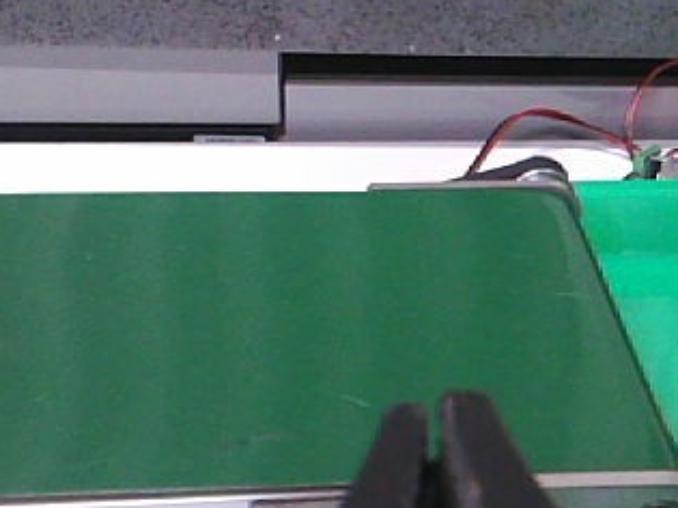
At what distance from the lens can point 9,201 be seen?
1.261 feet

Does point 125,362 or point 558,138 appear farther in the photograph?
point 558,138

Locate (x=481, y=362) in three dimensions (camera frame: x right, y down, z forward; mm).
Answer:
(41, 31, 304)

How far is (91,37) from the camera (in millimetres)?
534

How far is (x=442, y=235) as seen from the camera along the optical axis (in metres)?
0.364

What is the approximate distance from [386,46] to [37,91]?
0.183m

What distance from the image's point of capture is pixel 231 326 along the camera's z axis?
1.054ft

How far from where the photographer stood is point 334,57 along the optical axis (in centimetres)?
56.7

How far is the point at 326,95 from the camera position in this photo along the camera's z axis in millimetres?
571

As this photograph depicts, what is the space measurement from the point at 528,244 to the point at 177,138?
0.280 meters

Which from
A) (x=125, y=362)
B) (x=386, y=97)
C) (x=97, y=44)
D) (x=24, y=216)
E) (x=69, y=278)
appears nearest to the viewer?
(x=125, y=362)

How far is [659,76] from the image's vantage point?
56.4 centimetres

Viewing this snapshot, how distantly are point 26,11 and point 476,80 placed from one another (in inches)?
9.09

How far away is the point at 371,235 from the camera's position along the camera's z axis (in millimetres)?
364

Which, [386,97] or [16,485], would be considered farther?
[386,97]

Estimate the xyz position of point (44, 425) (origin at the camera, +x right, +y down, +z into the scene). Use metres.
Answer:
(-0.075, 0.044, 0.285)

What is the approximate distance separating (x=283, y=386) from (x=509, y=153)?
299mm

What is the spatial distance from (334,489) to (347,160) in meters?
0.314

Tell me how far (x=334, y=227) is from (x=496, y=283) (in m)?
0.062

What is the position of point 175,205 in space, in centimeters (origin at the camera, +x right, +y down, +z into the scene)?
(-5.8, -1.7, 38.1)

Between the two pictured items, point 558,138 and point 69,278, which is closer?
point 69,278

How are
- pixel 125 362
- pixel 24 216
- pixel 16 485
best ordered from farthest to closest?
pixel 24 216 > pixel 125 362 > pixel 16 485

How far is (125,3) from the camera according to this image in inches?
20.66
